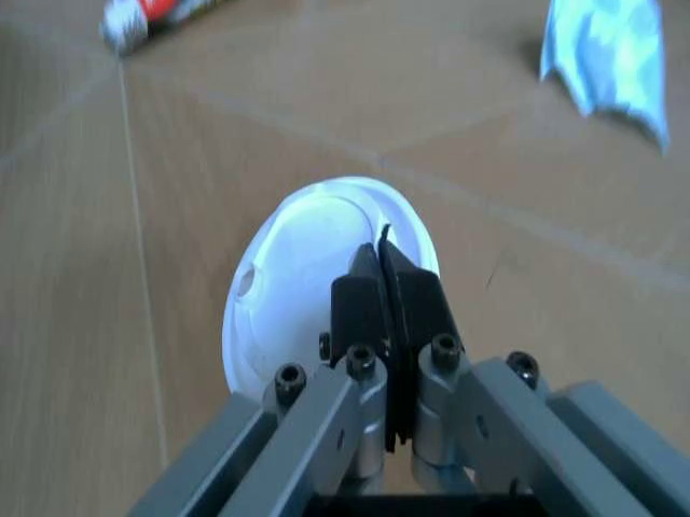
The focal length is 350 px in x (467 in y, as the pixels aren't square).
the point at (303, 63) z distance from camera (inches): 11.1
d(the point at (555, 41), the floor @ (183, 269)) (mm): 298
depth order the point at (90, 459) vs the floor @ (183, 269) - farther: floor @ (183, 269)
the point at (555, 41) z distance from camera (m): 0.268
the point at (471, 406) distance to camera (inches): 3.2
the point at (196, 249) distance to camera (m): 0.196
